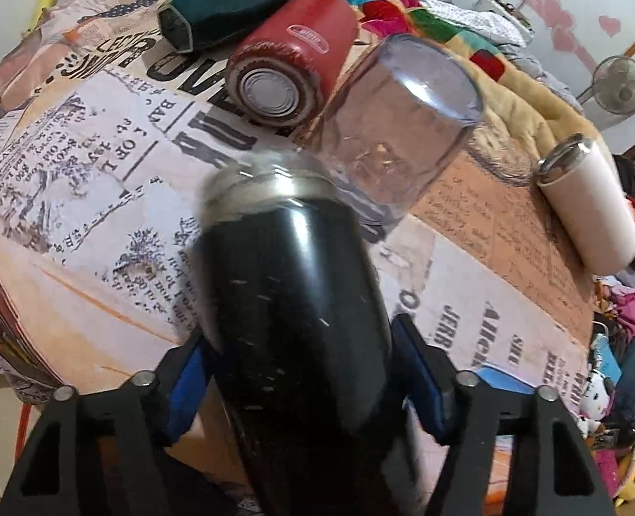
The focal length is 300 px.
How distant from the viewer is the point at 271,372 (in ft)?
0.255

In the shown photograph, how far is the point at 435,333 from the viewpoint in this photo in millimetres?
155

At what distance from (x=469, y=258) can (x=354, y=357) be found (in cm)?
13.6

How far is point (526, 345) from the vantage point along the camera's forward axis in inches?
6.95

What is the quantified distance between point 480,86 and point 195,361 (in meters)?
0.640

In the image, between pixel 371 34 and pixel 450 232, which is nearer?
pixel 450 232

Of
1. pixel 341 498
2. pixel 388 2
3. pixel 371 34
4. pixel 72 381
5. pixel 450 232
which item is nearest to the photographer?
pixel 341 498

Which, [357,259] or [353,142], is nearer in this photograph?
[357,259]

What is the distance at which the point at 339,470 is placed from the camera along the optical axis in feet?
0.243

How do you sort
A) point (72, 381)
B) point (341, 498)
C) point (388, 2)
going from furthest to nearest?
point (388, 2)
point (72, 381)
point (341, 498)

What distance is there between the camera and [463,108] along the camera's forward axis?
99 millimetres

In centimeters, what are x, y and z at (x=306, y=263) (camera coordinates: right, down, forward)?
(-0.3, 0.1, 7.8)

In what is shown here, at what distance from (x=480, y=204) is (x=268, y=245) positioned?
0.611ft

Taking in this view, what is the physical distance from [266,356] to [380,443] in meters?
0.046

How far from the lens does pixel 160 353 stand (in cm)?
11.2

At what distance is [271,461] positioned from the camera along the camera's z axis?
0.253ft

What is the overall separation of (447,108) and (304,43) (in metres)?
0.077

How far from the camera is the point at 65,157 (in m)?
0.120

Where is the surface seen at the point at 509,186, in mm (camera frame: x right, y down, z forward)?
(173, -61, 221)

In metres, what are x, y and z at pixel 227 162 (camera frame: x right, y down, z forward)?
(-0.048, -0.051, 0.149)

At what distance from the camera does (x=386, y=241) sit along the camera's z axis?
0.163m

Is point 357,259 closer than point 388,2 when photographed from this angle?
Yes

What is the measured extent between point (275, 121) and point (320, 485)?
16.9 centimetres
